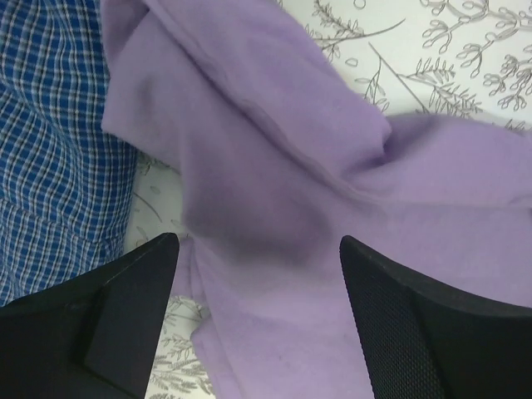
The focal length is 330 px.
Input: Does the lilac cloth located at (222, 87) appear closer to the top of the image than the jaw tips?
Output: Yes.
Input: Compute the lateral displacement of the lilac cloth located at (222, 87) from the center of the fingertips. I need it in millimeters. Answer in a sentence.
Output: Relative to the jaws, the side-to-side position of the lilac cloth located at (222, 87) is 19 millimeters left.
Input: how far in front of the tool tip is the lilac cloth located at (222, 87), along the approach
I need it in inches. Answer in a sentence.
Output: For the fingertips to be even with the lilac cloth located at (222, 87), the arm must advance 3.0 inches.
